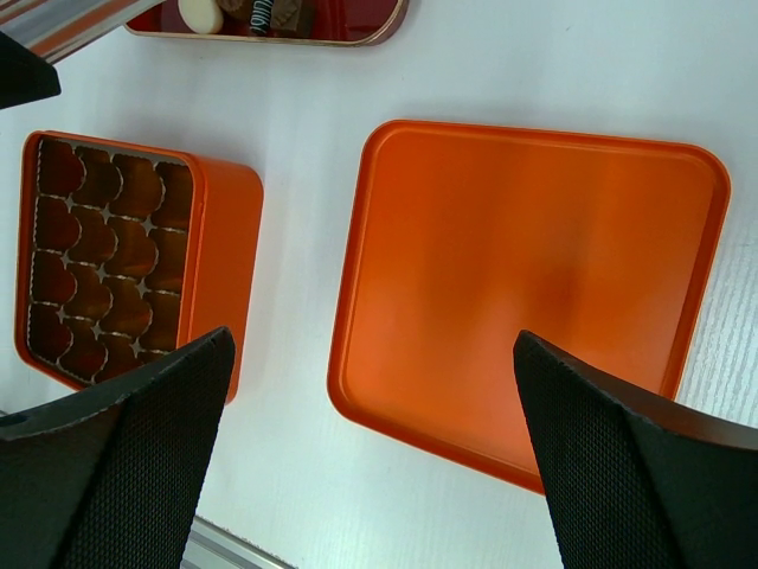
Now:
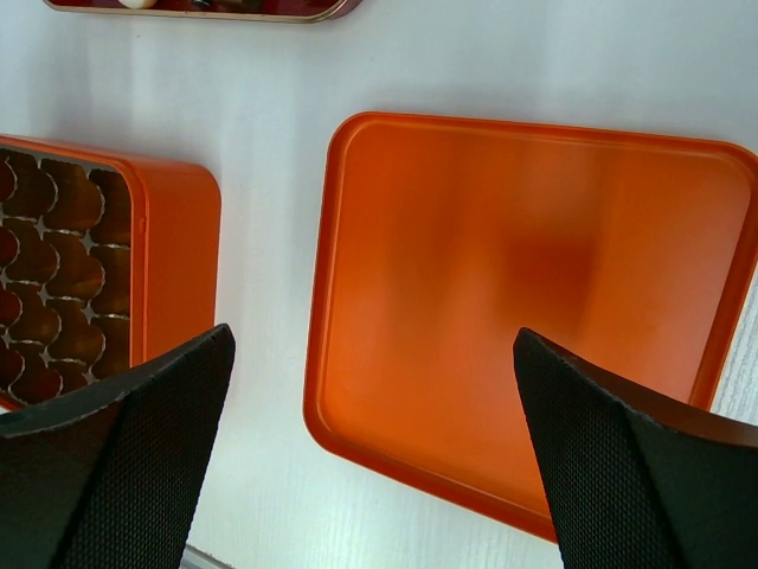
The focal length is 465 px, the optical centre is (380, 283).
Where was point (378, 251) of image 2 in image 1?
[401, 240]
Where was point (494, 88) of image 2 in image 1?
[504, 102]
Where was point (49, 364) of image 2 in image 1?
[98, 336]
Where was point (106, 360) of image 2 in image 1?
[153, 332]
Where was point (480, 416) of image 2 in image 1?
[486, 386]
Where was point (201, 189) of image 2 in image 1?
[248, 185]
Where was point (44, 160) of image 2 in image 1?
[116, 155]
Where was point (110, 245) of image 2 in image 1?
[167, 229]
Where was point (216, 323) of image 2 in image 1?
[250, 305]
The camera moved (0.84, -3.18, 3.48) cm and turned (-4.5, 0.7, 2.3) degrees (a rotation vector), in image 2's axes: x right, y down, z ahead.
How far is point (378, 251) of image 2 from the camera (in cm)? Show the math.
Same point in image 1: (401, 240)
Lens distortion: small
With the camera's turn undone = (401, 240) rotated by (4.5, -0.7, -2.3) degrees = (393, 202)
Shift in y = 202 − 251 = -49 px
Pixels from centre = 202 − 283 = -81 px
Depth = (focal length × move down − pixels from centre × move ahead) / shift = (465 × (-3.18) − (-81) × 3.48) / (-49) = (-1478.7 − (-281.88)) / (-49) = -1196.82 / (-49) = 24.4 cm
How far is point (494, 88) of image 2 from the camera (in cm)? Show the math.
Same point in image 1: (504, 102)
Lens distortion: small
With the camera's turn undone = (504, 102) rotated by (4.5, -0.7, -2.3) degrees = (494, 54)
Shift in y = 54 − 88 = -34 px
Pixels from centre = 54 − 283 = -229 px
Depth = (focal length × move down − pixels from centre × move ahead) / shift = (465 × (-3.18) − (-229) × 3.48) / (-34) = (-1478.7 − (-796.92)) / (-34) = -681.78 / (-34) = 20.1 cm
